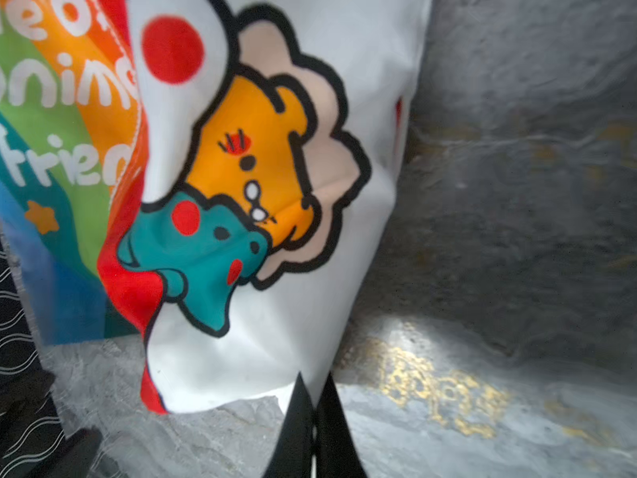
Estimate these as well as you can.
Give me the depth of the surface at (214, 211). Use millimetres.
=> 97 millimetres
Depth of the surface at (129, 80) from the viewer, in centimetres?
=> 13.7 centimetres
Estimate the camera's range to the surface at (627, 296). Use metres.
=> 0.077 metres
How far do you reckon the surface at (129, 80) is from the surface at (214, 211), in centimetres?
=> 10.1 centimetres
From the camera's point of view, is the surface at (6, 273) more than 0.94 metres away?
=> No
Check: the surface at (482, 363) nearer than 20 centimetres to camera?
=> Yes
